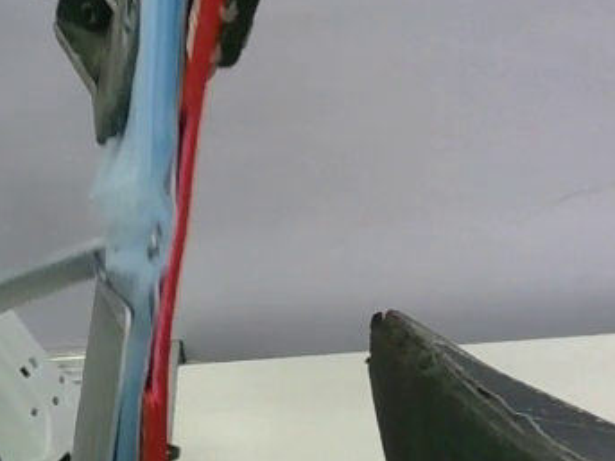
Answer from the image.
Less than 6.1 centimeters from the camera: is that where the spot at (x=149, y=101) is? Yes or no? No
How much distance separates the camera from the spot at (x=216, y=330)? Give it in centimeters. 85.9 centimeters, roughly.
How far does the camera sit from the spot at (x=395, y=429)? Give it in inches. Close to 5.3 inches.
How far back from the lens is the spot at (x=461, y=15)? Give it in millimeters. Maybe 716 millimeters.
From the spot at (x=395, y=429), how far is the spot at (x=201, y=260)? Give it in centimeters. Close to 69.2 centimeters.
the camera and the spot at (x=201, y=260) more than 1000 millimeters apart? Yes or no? No
